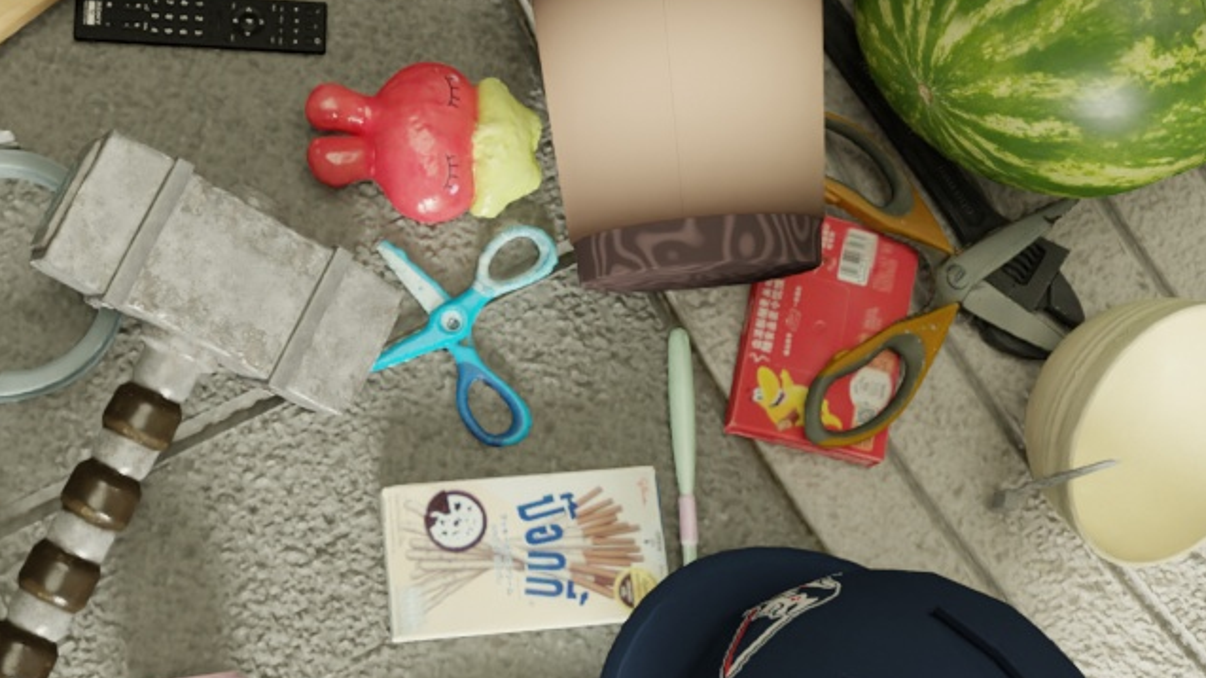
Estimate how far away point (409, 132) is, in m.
0.934
